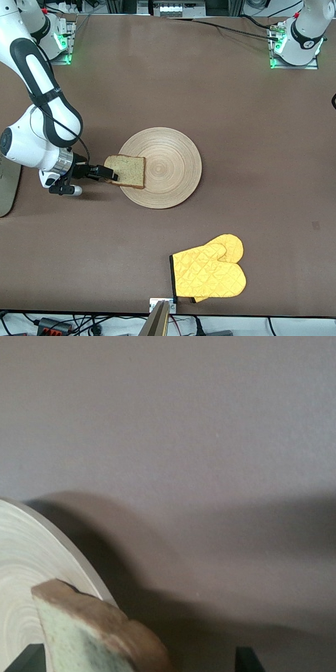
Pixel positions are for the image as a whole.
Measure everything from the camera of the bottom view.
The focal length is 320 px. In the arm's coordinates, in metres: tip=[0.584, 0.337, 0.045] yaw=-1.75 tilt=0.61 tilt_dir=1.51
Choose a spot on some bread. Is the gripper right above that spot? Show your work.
Bread: pixel (113, 670)
Where the gripper would land: (143, 655)
Offset right in the image ≈ -0.006 m
Offset up in the image ≈ -0.002 m
Image right, in the arm's axes = (cos(yaw), sin(yaw)) = (cos(-1.75), sin(-1.75)) = (-0.178, -0.984)
Image up, in the arm's axes = (-sin(yaw), cos(yaw)) = (0.984, -0.178)
Move = offset right · image right + offset up · image up = -0.006 · (-0.178, -0.984) + (-0.002) · (0.984, -0.178) = (-0.001, 0.006) m
Target = tip + move = (0.584, 0.337) + (-0.001, 0.006) = (0.583, 0.343) m
Length of the move = √((-0.001)² + 0.006²) = 0.006 m
Lined up (within 0.02 m)? 0.006 < 0.02, so yes
